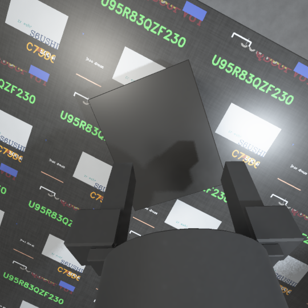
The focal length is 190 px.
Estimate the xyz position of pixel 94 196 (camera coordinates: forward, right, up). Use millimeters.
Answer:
(295, -86, -63)

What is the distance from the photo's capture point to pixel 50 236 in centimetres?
32.3

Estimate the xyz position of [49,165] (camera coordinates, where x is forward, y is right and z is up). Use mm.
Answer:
(296, -150, -17)

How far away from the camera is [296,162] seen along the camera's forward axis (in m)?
0.234

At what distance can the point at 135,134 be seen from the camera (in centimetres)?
20.3

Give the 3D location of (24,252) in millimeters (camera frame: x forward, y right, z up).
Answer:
(338, -210, -160)

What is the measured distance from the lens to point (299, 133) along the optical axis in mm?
227

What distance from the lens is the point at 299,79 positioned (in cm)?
21.5

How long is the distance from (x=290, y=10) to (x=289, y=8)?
15 millimetres

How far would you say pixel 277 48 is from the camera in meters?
0.212

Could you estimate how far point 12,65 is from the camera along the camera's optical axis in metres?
0.273

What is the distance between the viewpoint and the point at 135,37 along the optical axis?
0.781ft

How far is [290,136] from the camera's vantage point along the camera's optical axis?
22.9 centimetres
